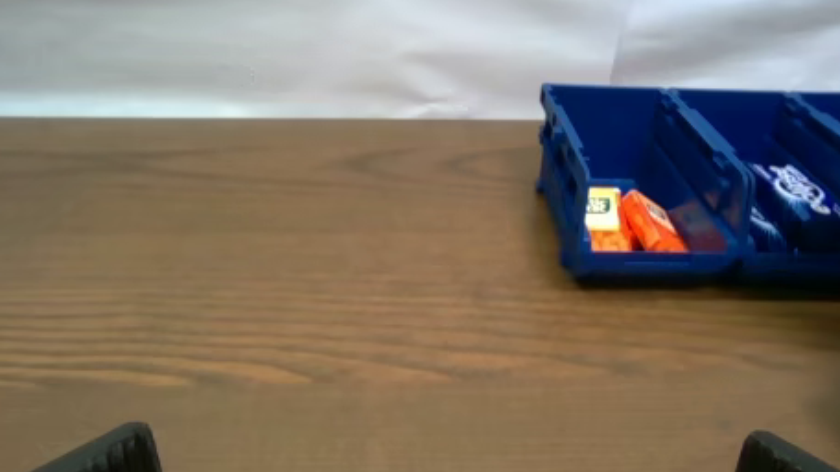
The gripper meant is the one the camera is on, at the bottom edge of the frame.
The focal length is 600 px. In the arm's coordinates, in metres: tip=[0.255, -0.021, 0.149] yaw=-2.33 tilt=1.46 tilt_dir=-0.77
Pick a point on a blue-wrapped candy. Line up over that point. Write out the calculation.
Blue-wrapped candy: at (798, 188)
Where the gripper would land: below the picture
Offset right in the picture ≈ 0.233 m
Offset up in the picture ≈ 0.314 m
Picture right, in the arm's axes = (cos(yaw), sin(yaw)) = (cos(-2.33), sin(-2.33)) = (-0.688, -0.725)
Picture up, in the arm's axes = (-sin(yaw), cos(yaw)) = (0.725, -0.688)
Move = offset right × picture right + offset up × picture up = 0.233 × (-0.688, -0.725) + 0.314 × (0.725, -0.688) = (0.067, -0.385) m
Target = tip + move = (0.255, -0.021) + (0.067, -0.385) = (0.322, -0.406) m
Length of the move = √(0.067² + (-0.385)²) = 0.391 m
Lined up before the move (within 0.02 m)? 0.391 ≥ 0.02, so no
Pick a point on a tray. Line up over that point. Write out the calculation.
Tray: at (641, 266)
Where the gripper would land: below the picture
Offset right in the picture ≈ 0.119 m
Offset up in the picture ≈ 0.248 m
Picture right, in the arm's axes = (cos(yaw), sin(yaw)) = (cos(-2.33), sin(-2.33)) = (-0.688, -0.725)
Picture up, in the arm's axes = (-sin(yaw), cos(yaw)) = (0.725, -0.688)
Move = offset right × picture right + offset up × picture up = 0.119 × (-0.688, -0.725) + 0.248 × (0.725, -0.688) = (0.098, -0.257) m
Target = tip + move = (0.255, -0.021) + (0.098, -0.257) = (0.353, -0.278) m
Length of the move = √(0.098² + (-0.257)²) = 0.275 m
Lined up before the move (within 0.02 m)? 0.275 ≥ 0.02, so no
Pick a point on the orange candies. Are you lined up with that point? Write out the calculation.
Orange candies: at (632, 220)
Where the gripper would land: below the picture
Offset right in the picture ≈ 0.120 m
Offset up in the picture ≈ 0.292 m
Picture right, in the arm's axes = (cos(yaw), sin(yaw)) = (cos(-2.33), sin(-2.33)) = (-0.688, -0.725)
Picture up, in the arm's axes = (-sin(yaw), cos(yaw)) = (0.725, -0.688)
Move = offset right × picture right + offset up × picture up = 0.120 × (-0.688, -0.725) + 0.292 × (0.725, -0.688) = (0.129, -0.288) m
Target = tip + move = (0.255, -0.021) + (0.129, -0.288) = (0.384, -0.309) m
Length of the move = √(0.129² + (-0.288)²) = 0.316 m
Lined up (within 0.02 m)? 0.316 ≥ 0.02, so no
